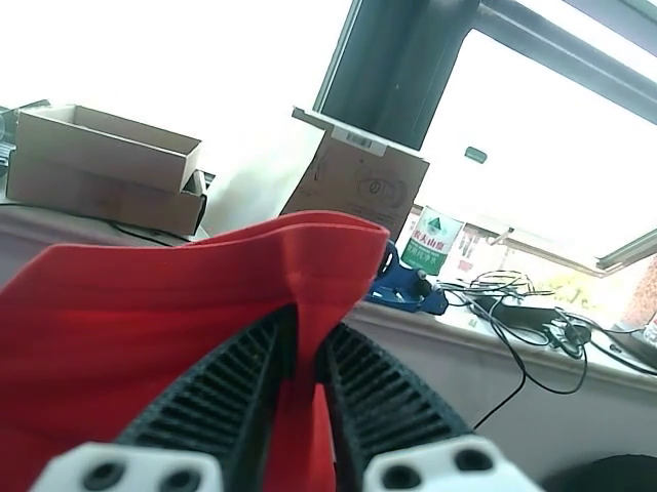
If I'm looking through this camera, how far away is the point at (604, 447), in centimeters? Approximately 77.1 cm
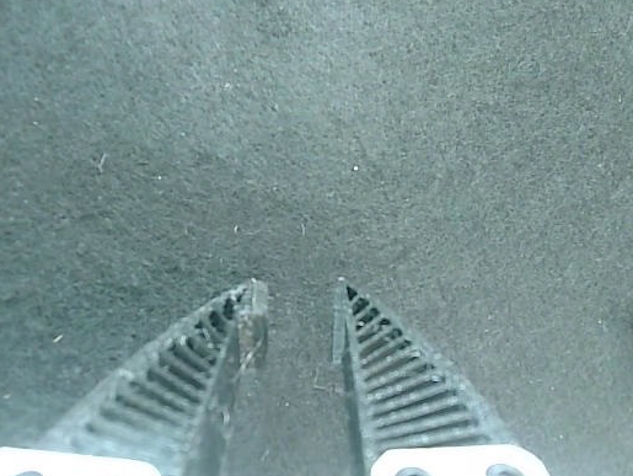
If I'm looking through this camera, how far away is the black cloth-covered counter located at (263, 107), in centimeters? Approximately 14.2 cm
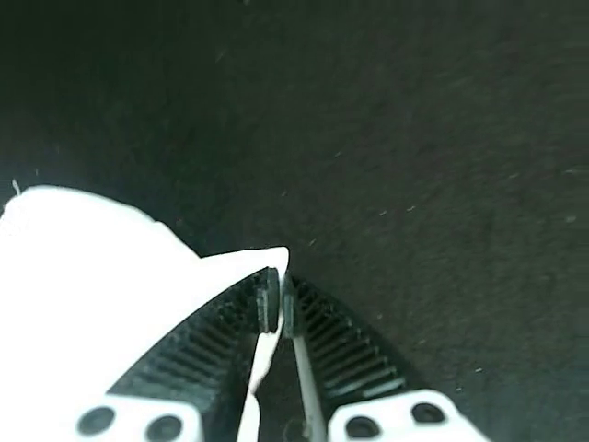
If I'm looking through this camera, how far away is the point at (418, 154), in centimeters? Approximately 14.7 cm
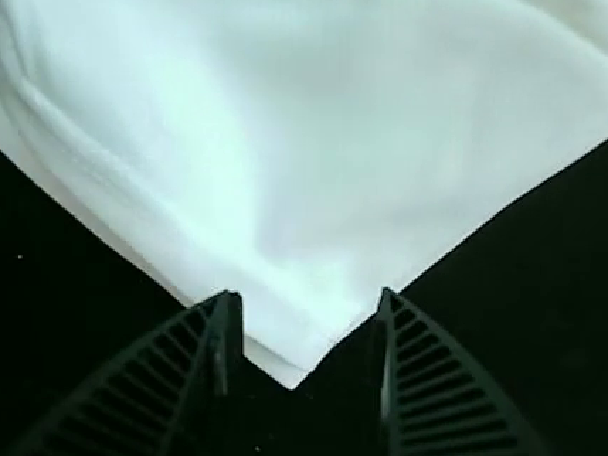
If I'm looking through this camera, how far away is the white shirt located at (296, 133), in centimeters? Approximately 14.9 cm
